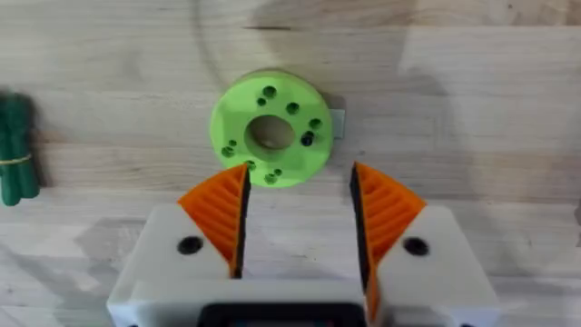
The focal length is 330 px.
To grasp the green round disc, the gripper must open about 8.6 cm.
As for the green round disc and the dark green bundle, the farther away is the dark green bundle.
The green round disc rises 2.7 cm from the table.
